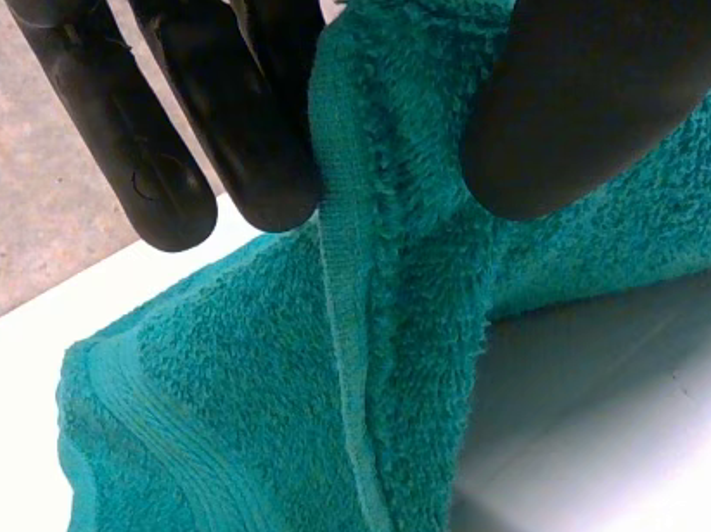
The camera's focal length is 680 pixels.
(1) Figure out whether the surface at (70, 209) or the surface at (14, 443) is nearer the camera.
Solution: Closer: the surface at (14, 443)
(2) Figure out whether the surface at (625, 472) or the surface at (28, 173) is nearer the camera.
Solution: Closer: the surface at (625, 472)
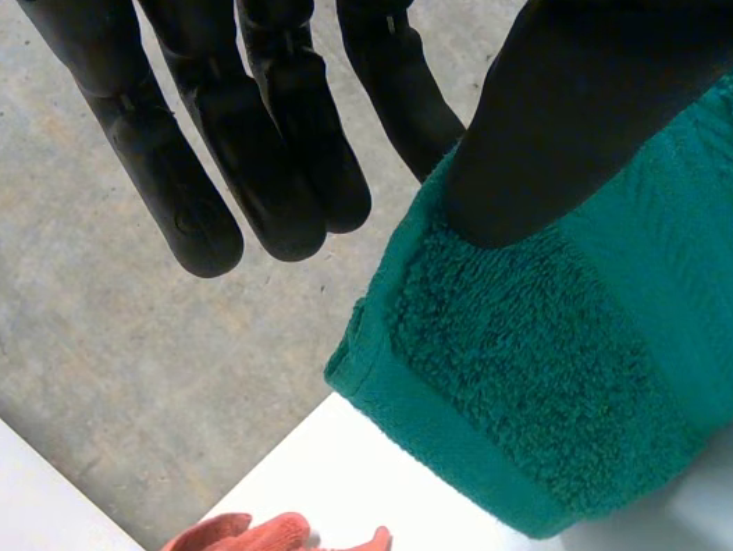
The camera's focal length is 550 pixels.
(3) Figure out whether the surface at (266, 525) or the surface at (180, 384) is nearer the camera.
Solution: Closer: the surface at (266, 525)
(4) Figure out whether the surface at (659, 533) or the surface at (422, 523) is nearer the camera.
Solution: Closer: the surface at (659, 533)
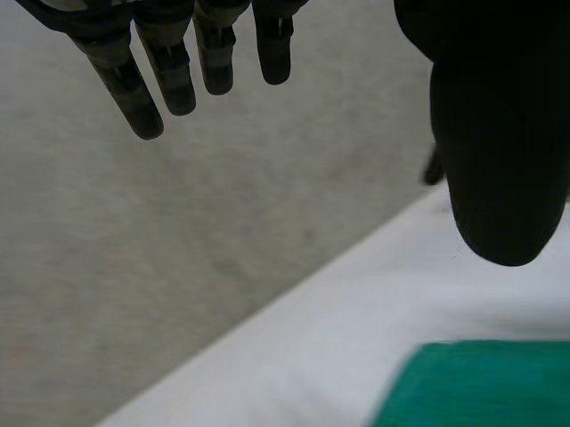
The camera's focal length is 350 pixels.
(5) Figure out whether the surface at (93, 358) or the surface at (379, 241) is nearer the camera.
Solution: Closer: the surface at (93, 358)
(6) Figure out whether the surface at (411, 302) or the surface at (539, 337) is nearer the camera.
Solution: Closer: the surface at (539, 337)
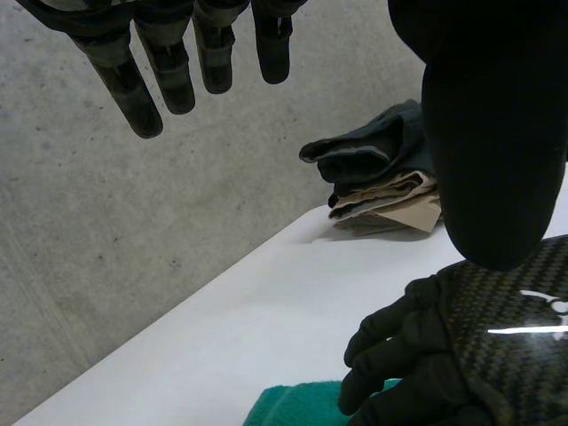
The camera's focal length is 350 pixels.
(7) Figure out whether the surface at (100, 322) or the surface at (305, 407) is nearer the camera.
Solution: Closer: the surface at (305, 407)
(8) Figure out whether the surface at (243, 351) or the surface at (43, 412) is nearer the camera.
Solution: Closer: the surface at (243, 351)
